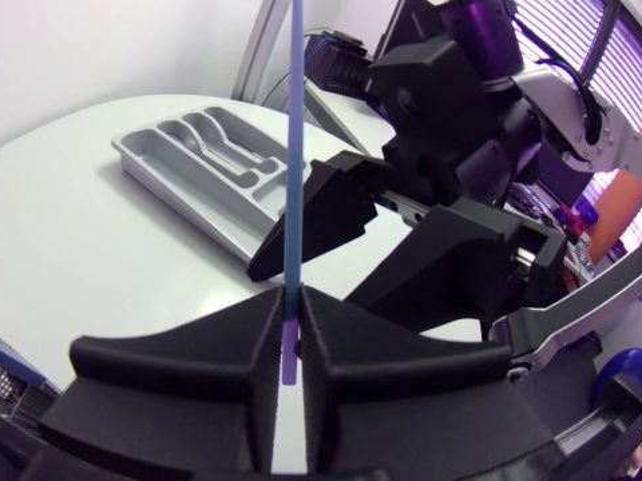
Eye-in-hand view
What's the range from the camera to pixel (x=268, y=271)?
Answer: 16.3 cm
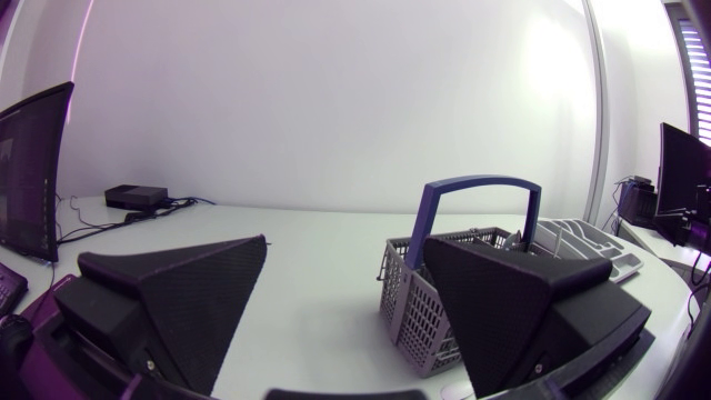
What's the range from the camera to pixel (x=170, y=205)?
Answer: 67.6 cm
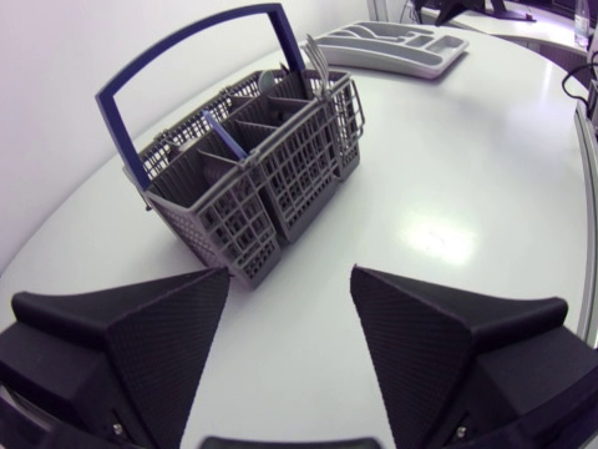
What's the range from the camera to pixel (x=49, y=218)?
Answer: 49.1 cm
